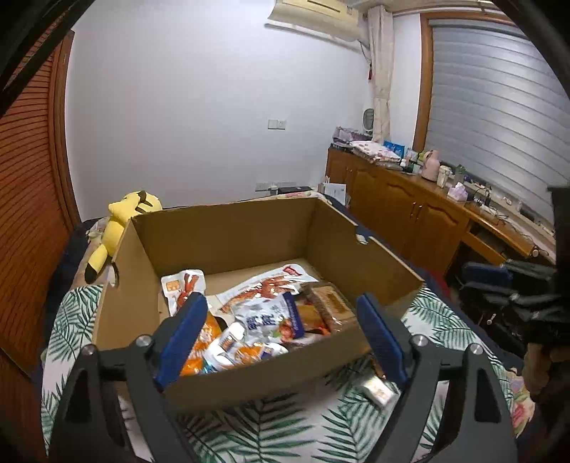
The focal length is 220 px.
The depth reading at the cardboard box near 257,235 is 359 mm.
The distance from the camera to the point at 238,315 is 271 mm.
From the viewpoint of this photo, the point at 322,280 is 372 mm away.
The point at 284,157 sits 2033 mm from the camera.
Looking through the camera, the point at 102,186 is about 1423 mm away.
